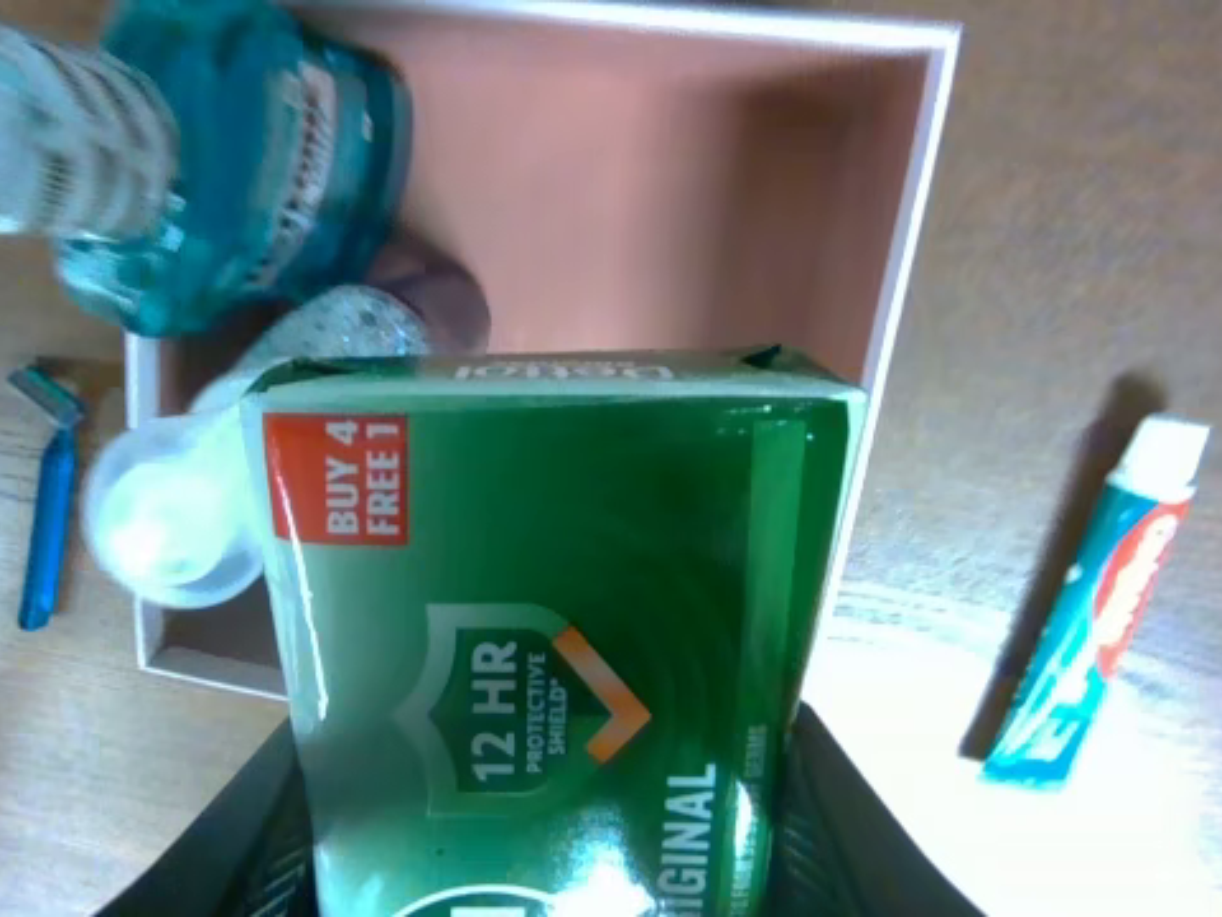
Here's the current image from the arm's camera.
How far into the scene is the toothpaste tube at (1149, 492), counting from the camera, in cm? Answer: 26.4 cm
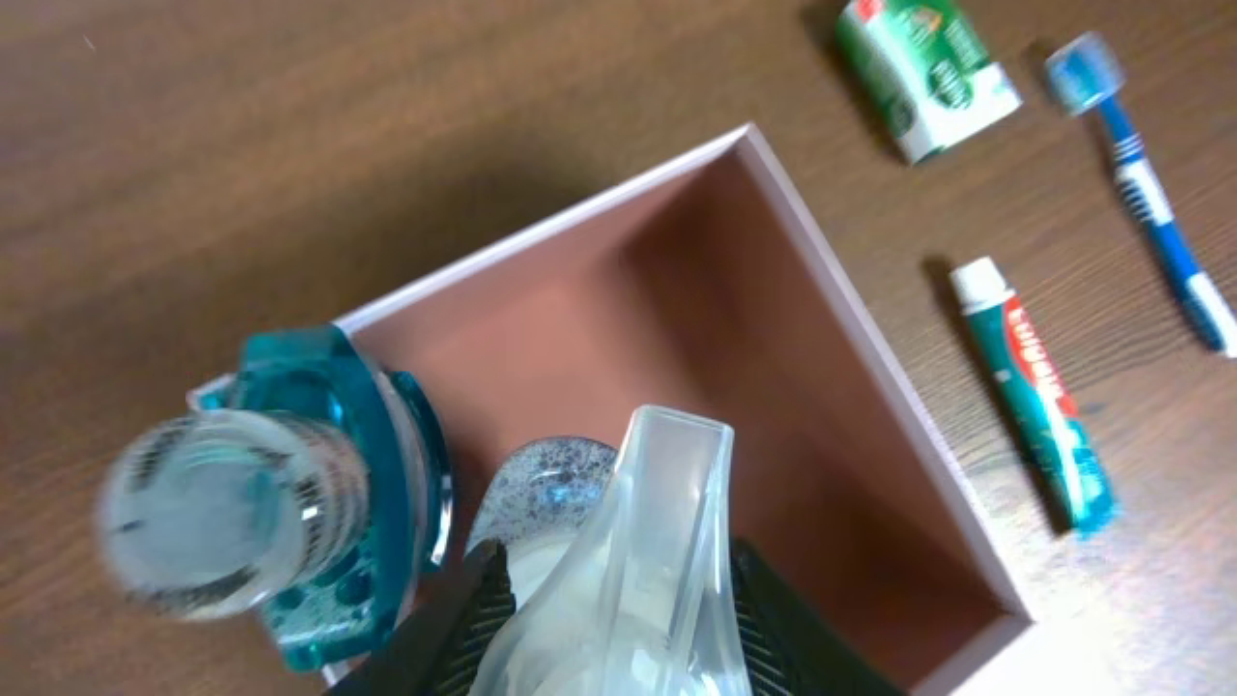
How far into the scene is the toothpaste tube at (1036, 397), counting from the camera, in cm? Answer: 30.1 cm
